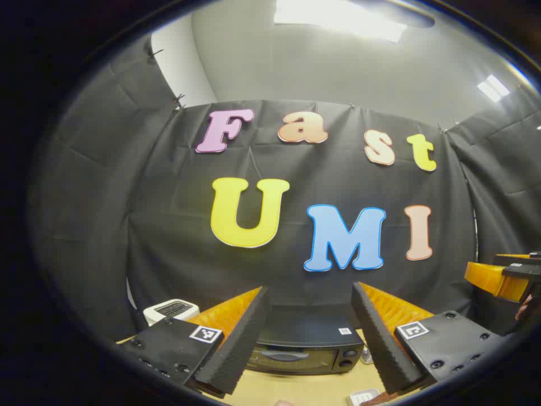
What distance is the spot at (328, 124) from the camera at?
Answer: around 84.1 cm
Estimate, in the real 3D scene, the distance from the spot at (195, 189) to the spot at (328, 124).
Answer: around 77.2 cm
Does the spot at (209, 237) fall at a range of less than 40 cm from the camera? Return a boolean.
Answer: false
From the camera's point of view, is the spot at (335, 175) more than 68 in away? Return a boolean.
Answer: false
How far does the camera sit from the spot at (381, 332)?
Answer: around 5.7 cm
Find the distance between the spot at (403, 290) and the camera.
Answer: around 58.5 cm
